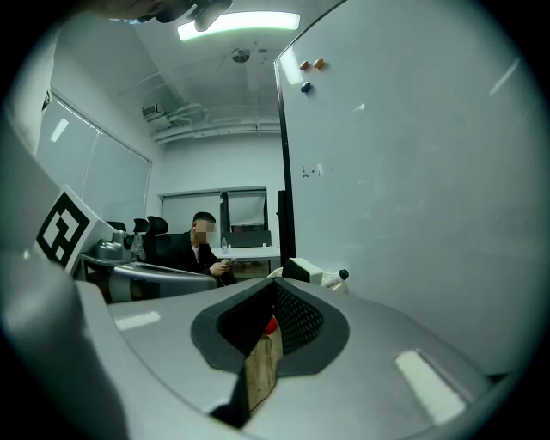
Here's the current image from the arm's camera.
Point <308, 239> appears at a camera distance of 0.25 meters.
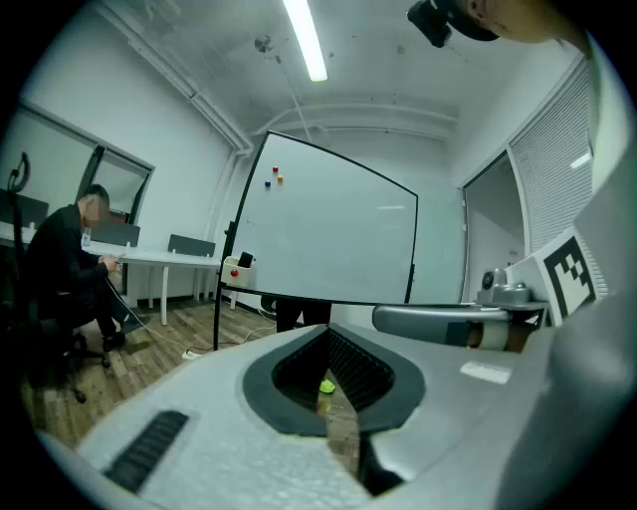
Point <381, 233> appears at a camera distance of 0.93 meters.
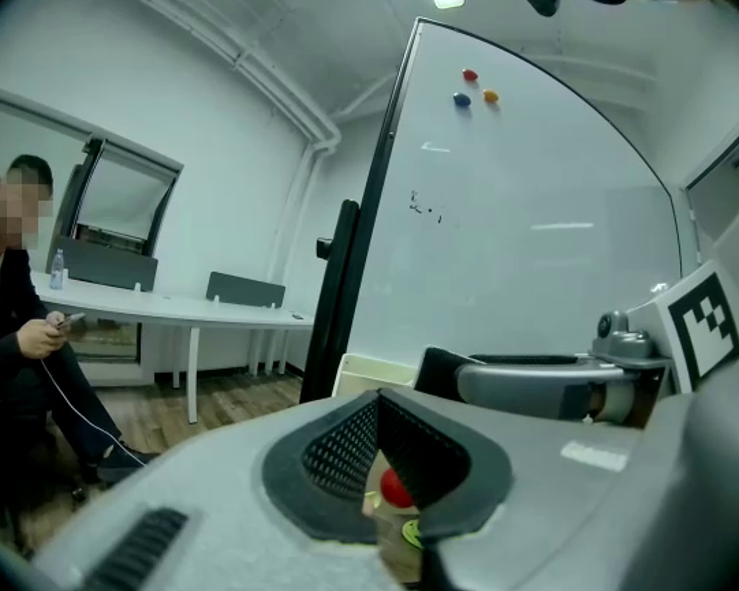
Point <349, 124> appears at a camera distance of 2.22 meters.
